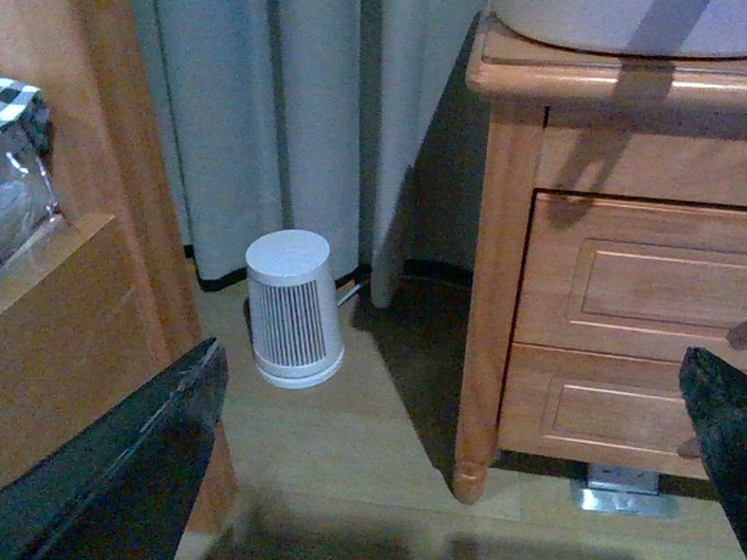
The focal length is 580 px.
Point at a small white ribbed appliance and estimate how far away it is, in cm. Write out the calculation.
Location: (295, 308)
Opposite edges: (251, 314), (336, 303)
Span in pixels = sqrt((336 - 251)^2 + (314 - 303)^2) = 86 px
Actual span ≈ 11.9 cm
Distance = focal length * actual span / span in pixels = 580 * 11.9 / 86 = 80.3 cm
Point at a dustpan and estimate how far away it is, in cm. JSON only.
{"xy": [647, 0], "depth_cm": 34.8}
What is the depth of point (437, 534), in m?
0.618
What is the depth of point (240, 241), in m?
0.910
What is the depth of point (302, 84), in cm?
76.1
